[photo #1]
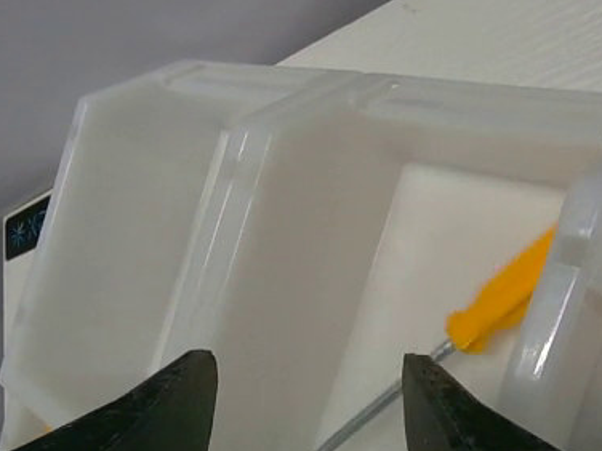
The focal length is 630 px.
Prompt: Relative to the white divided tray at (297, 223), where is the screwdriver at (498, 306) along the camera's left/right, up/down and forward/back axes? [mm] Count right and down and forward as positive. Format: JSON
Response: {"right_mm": 71, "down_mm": 31, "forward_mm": -14}

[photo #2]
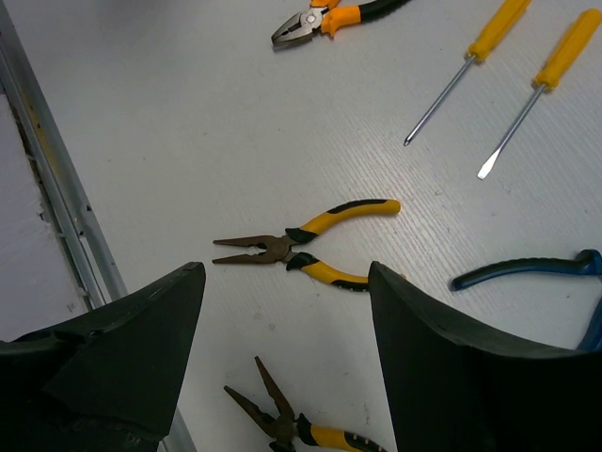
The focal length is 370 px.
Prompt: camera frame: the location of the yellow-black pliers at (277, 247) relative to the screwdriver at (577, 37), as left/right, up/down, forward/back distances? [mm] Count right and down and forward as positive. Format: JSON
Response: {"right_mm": -242, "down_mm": 168, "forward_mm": 22}

